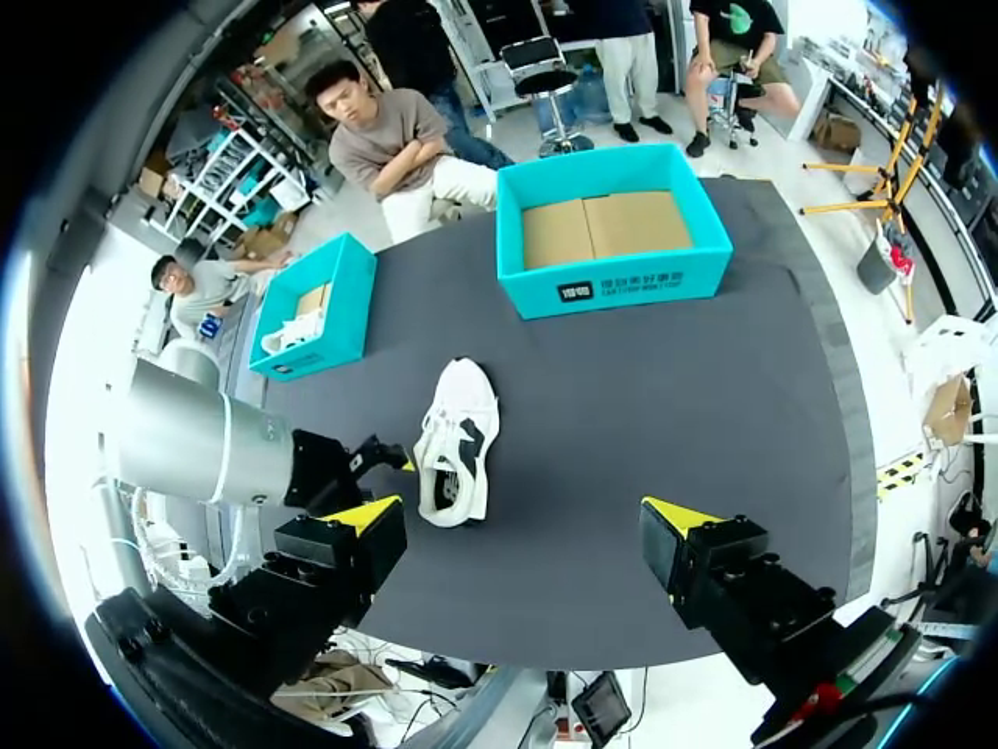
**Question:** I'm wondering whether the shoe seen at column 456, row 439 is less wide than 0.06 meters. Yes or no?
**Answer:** No.

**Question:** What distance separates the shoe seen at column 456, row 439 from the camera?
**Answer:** ~497 millimeters.

